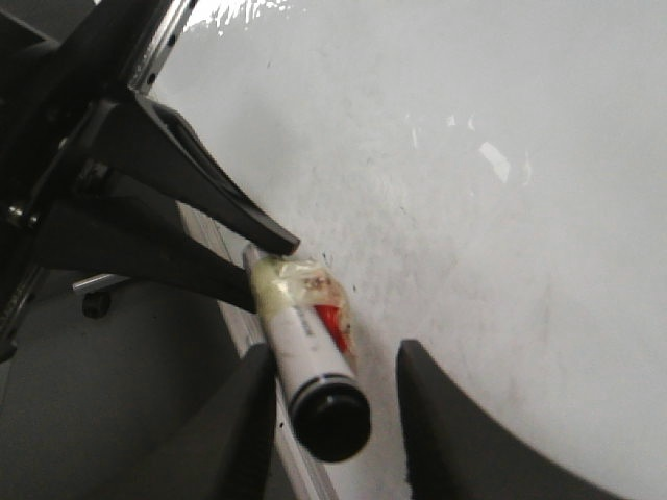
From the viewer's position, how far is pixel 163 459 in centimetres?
7.1

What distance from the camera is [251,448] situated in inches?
3.42

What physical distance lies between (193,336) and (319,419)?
4.180ft

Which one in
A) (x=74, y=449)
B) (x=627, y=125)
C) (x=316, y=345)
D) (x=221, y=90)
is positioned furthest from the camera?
(x=74, y=449)

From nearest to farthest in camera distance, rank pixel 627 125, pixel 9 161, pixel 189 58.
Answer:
pixel 9 161
pixel 627 125
pixel 189 58

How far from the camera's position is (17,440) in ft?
3.739

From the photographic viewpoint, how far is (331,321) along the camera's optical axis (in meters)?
0.124

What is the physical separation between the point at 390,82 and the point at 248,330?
153 millimetres

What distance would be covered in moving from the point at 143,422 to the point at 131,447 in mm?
56

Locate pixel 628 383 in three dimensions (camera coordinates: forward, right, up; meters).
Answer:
(0.163, 0.092, -0.046)

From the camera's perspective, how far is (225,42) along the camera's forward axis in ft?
1.167

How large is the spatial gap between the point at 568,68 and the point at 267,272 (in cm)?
13.6

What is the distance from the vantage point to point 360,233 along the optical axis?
0.809 feet

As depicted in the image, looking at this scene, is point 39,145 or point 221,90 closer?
point 39,145

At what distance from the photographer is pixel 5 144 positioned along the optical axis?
5.89 inches

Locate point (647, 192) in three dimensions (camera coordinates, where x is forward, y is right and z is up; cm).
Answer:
(16.7, 10.1, 1.5)

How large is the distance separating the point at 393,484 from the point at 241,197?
0.136 m

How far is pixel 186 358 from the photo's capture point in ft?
4.137

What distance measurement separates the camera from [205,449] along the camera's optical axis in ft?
0.237

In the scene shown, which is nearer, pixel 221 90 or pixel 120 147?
pixel 120 147

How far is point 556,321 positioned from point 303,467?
0.138 m

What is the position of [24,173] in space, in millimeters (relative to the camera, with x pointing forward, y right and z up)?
(157, -95, 20)

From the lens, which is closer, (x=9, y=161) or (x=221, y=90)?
(x=9, y=161)
